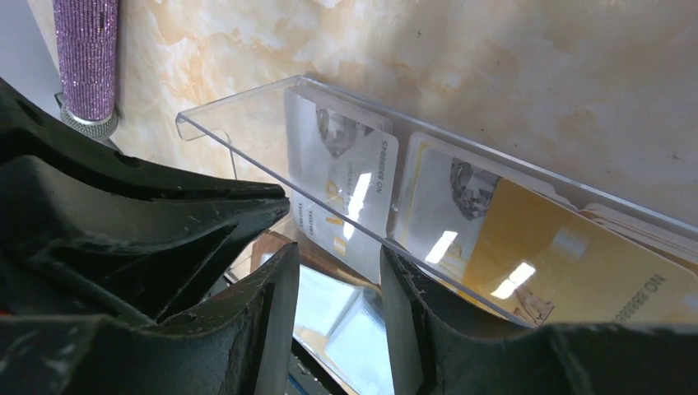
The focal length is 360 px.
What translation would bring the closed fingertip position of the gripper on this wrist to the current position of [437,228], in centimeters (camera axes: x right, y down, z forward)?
(3.9, -0.9, -0.6)

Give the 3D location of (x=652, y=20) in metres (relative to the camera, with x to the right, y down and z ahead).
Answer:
(0.071, -0.042, 0.083)

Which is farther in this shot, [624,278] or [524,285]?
[524,285]

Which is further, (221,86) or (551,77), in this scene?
(221,86)

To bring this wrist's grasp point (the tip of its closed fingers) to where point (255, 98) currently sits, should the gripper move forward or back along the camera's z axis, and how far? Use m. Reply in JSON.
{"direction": "forward", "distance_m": 0.041}

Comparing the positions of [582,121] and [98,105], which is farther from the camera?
[98,105]

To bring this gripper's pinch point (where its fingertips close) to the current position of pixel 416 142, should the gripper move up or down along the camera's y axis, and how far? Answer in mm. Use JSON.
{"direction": "up", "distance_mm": 42}

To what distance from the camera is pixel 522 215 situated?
11.4 centimetres

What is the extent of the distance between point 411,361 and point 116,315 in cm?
8.4

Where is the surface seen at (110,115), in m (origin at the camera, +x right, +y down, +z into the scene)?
(-0.250, -0.088, 0.369)

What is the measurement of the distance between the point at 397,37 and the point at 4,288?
0.13 m

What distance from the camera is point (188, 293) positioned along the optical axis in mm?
148

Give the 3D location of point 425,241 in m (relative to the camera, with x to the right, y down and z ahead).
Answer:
(0.032, 0.018, 0.150)

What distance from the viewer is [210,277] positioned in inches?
6.29

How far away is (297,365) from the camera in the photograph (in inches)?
15.53

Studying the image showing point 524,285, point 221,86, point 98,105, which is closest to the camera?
point 524,285

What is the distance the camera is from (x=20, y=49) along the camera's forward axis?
1.645ft

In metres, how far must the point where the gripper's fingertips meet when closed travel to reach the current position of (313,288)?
0.10

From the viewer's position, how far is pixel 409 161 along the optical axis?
0.14m

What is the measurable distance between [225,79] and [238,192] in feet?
0.33

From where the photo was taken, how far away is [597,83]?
9.5cm

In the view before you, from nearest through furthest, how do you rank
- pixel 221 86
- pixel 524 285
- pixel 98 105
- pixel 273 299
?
pixel 273 299 → pixel 524 285 → pixel 221 86 → pixel 98 105

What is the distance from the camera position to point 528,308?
12.5 cm

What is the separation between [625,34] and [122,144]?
1.650ft

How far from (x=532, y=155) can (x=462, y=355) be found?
0.09 meters

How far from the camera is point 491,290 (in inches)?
5.24

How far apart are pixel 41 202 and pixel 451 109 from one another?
0.12 m
